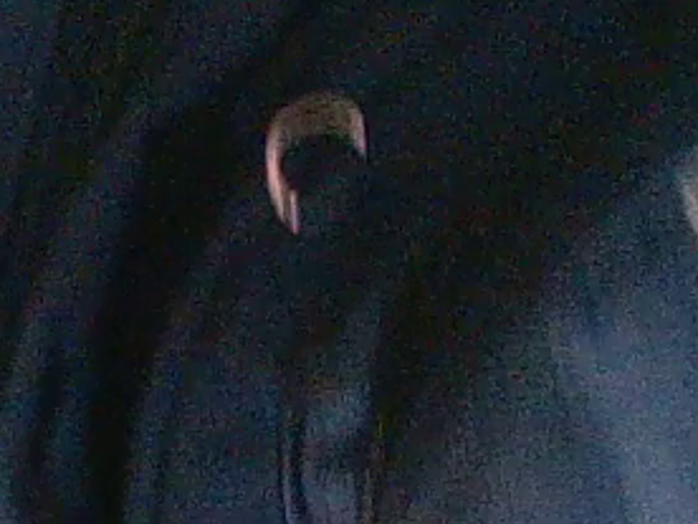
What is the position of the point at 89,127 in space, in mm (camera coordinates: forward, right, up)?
(180, -48, 25)

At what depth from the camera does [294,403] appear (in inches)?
6.71

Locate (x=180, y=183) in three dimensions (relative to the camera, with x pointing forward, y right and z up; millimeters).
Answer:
(180, -31, 14)

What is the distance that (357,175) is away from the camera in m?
0.175

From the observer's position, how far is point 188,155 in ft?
0.590

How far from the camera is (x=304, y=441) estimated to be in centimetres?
17.0

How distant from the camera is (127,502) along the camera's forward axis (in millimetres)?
173

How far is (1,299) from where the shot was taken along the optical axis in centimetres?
17.7

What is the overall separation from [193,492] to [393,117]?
0.243 ft

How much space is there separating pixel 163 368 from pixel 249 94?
51 millimetres

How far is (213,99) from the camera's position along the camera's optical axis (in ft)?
0.593

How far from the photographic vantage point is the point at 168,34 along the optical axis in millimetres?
180

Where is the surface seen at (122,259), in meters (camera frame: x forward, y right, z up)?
(0.179, -0.042, 0.001)

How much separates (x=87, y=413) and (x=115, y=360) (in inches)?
0.44

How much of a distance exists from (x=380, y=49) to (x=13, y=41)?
6.8 cm

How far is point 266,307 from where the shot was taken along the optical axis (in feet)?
0.571
